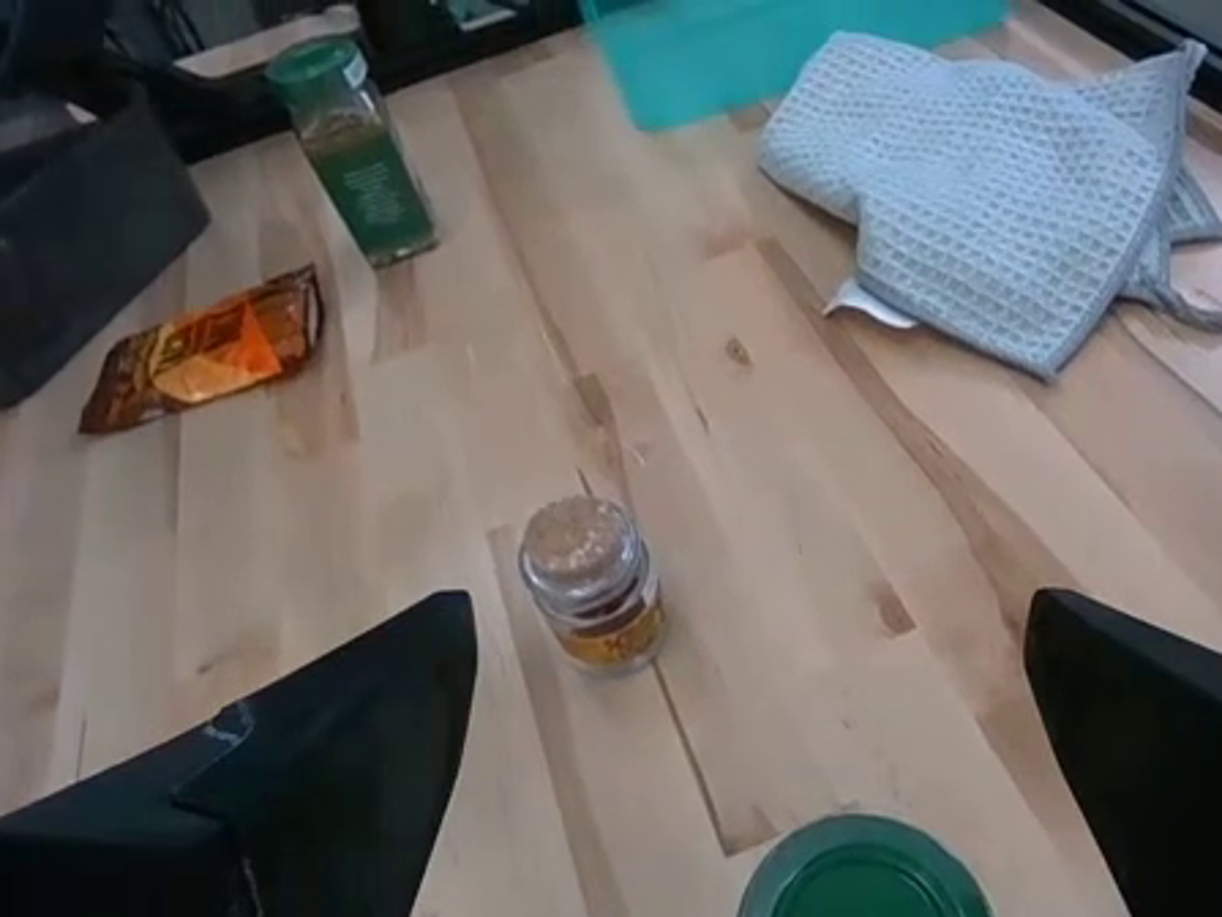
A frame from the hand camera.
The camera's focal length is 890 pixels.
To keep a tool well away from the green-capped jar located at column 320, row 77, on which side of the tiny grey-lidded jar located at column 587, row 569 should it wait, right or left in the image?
right

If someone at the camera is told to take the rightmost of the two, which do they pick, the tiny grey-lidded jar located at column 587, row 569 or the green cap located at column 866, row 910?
the green cap

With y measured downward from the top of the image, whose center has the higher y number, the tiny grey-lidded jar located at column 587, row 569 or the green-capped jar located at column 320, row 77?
the tiny grey-lidded jar

